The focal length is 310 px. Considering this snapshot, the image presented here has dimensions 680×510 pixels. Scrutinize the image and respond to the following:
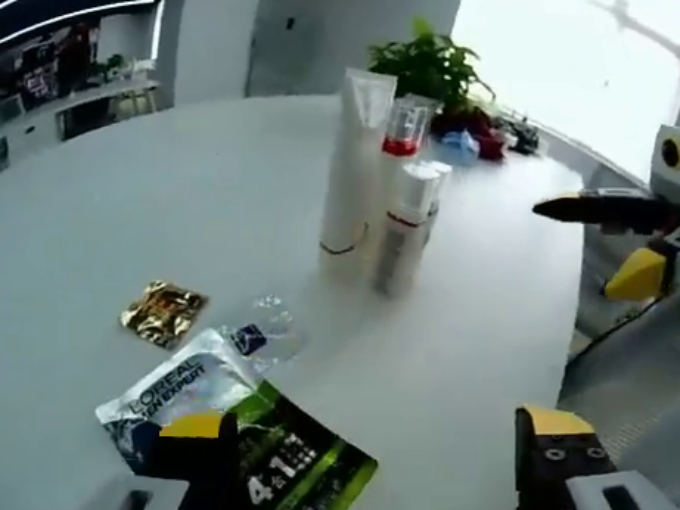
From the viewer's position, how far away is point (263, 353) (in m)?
0.222

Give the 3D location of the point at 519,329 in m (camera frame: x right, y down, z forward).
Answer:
(0.187, 0.076, 0.280)

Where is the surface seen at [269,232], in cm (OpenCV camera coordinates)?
(-8.1, -2.7, 35.1)

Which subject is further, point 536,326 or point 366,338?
point 536,326

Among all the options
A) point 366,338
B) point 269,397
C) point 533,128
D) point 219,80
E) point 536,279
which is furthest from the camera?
point 219,80

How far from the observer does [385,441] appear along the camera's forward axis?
0.177 m

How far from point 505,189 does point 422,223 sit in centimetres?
53.5

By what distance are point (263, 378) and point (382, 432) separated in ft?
0.299

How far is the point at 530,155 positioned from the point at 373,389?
1.445 meters

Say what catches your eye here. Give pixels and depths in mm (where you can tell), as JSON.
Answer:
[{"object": "tall white tube", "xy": [351, 159], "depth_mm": 229}, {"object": "round white table", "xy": [86, 212]}, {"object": "potted plant", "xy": [427, 64], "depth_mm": 794}, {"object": "red collar", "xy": [403, 139], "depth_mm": 264}]

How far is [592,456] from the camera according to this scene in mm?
55

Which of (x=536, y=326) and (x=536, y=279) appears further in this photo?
(x=536, y=279)

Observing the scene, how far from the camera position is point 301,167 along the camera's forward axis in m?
0.525

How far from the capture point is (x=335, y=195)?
0.249 m

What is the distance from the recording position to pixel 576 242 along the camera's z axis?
19.87 inches

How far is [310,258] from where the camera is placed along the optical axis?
12.72 inches

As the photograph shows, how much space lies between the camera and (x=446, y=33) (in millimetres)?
1799

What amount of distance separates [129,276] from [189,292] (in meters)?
0.076
